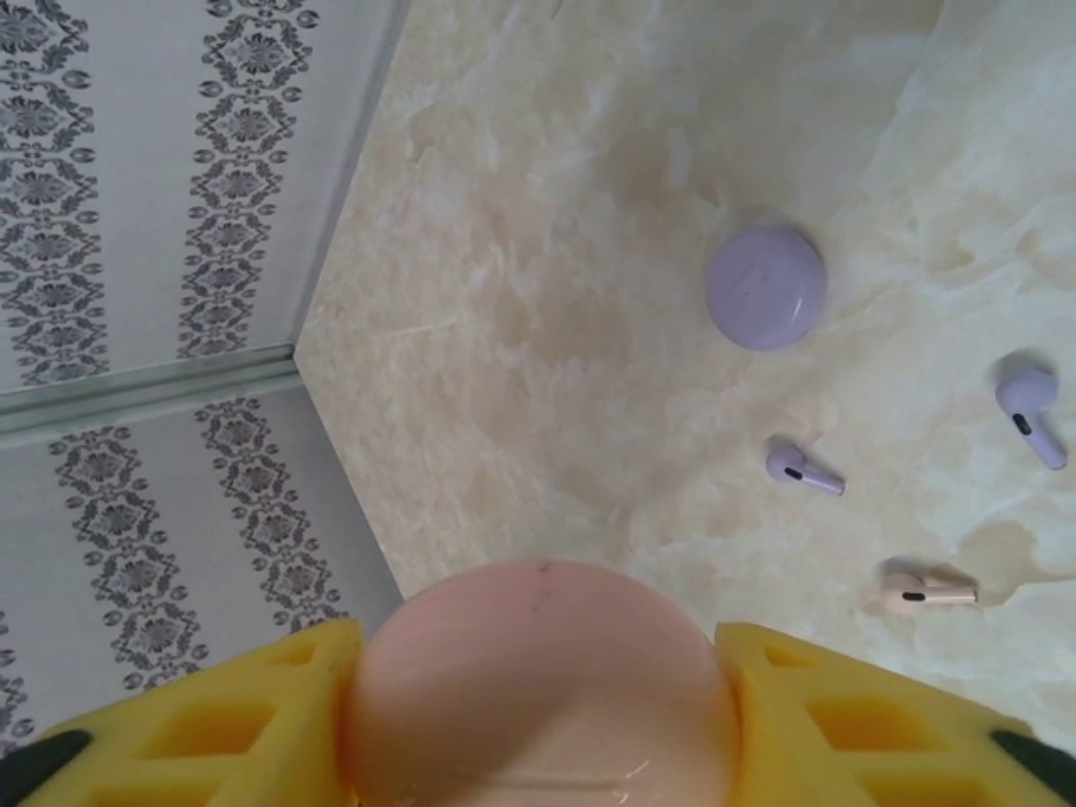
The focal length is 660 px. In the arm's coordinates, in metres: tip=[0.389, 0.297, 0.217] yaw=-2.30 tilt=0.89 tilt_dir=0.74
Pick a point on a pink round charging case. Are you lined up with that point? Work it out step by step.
Pink round charging case: at (547, 690)
Where the gripper would land if it went straight down: (542, 660)
Error right in the image: about 0.013 m
Error up in the image: about 0.011 m, ignoring height (the point only appears below the landing spot because of the viewpoint)
Image right, in the arm's axes = (cos(yaw), sin(yaw)) = (cos(-2.30), sin(-2.30)) = (-0.666, -0.746)
Image up, in the arm's axes = (-sin(yaw), cos(yaw)) = (0.746, -0.666)
Move = error right * image right + error up * image up = 0.013 * (-0.666, -0.746) + 0.011 * (0.746, -0.666) = (0.000, -0.017) m
Target = tip + move = (0.389, 0.297) + (0.000, -0.017) = (0.389, 0.280) m
Distance to move = sqrt(0.000^2 + (-0.017)^2) = 0.017 m
Lined up (within 0.02 m)? 0.017 < 0.02, so yes
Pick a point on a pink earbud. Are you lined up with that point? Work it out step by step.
Pink earbud: at (928, 590)
Where the gripper would land if it went straight down: (542, 660)
Error right in the image: about -0.009 m, ignoring height (the point only appears right of the landing spot because of the viewpoint)
Error up in the image: about -0.086 m, ignoring height (the point only appears above the landing spot because of the viewpoint)
Image right, in the arm's axes = (cos(yaw), sin(yaw)) = (cos(-2.30), sin(-2.30)) = (-0.666, -0.746)
Image up, in the arm's axes = (-sin(yaw), cos(yaw)) = (0.746, -0.666)
Move = error right * image right + error up * image up = -0.009 * (-0.666, -0.746) + (-0.086) * (0.746, -0.666) = (-0.058, 0.064) m
Target = tip + move = (0.389, 0.297) + (-0.058, 0.064) = (0.331, 0.361) m
Distance to move = sqrt((-0.058)^2 + 0.064^2) = 0.086 m
Lined up (within 0.02 m)? 0.086 >= 0.02, so no
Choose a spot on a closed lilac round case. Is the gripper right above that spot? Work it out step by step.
Closed lilac round case: at (765, 288)
Where the gripper would land if it went straight down: (542, 660)
Error right in the image: about -0.085 m, ignoring height (the point only appears right of the landing spot because of the viewpoint)
Error up in the image: about 0.018 m
Image right, in the arm's axes = (cos(yaw), sin(yaw)) = (cos(-2.30), sin(-2.30)) = (-0.666, -0.746)
Image up, in the arm's axes = (-sin(yaw), cos(yaw)) = (0.746, -0.666)
Move = error right * image right + error up * image up = -0.085 * (-0.666, -0.746) + 0.018 * (0.746, -0.666) = (0.070, 0.051) m
Target = tip + move = (0.389, 0.297) + (0.070, 0.051) = (0.459, 0.348) m
Distance to move = sqrt(0.070^2 + 0.051^2) = 0.087 m
Lined up (within 0.02 m)? 0.087 >= 0.02, so no
